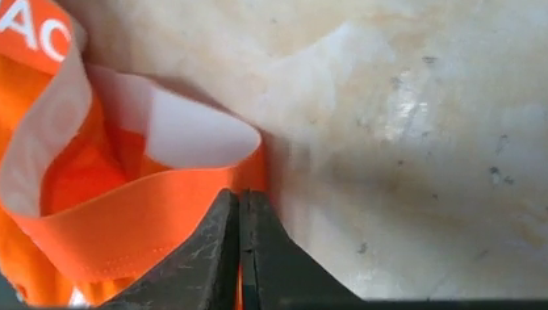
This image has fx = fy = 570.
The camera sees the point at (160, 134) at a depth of 7 inches.
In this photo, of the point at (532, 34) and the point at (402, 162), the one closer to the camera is the point at (532, 34).
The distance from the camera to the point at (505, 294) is 5 inches.
